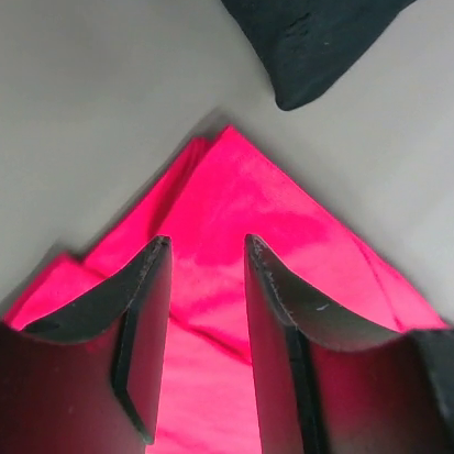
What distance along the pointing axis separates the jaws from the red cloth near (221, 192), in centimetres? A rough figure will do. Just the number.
6

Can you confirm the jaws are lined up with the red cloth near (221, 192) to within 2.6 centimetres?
No.

